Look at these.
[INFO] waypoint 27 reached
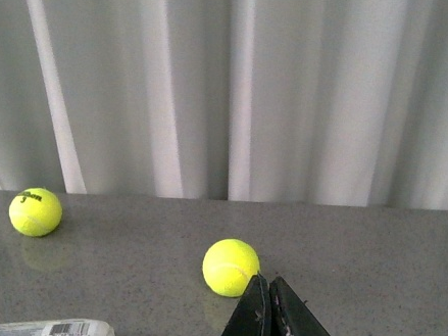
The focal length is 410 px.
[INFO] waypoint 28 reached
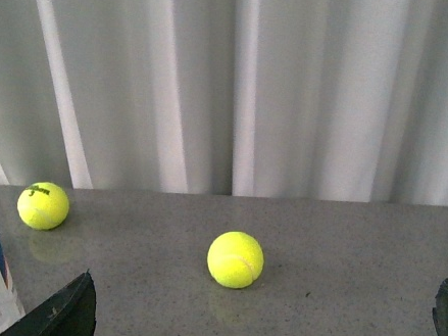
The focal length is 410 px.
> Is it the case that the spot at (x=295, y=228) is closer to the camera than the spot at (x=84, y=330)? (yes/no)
no
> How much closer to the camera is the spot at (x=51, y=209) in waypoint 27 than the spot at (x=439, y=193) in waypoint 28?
10.2 cm
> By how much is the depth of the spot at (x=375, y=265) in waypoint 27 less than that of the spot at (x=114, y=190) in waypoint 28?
17.7 cm
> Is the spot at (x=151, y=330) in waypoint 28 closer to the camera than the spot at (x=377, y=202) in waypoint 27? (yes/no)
yes
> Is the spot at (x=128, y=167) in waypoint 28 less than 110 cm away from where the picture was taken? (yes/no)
yes
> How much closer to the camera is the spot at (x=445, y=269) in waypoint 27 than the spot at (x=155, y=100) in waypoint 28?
10.6 cm
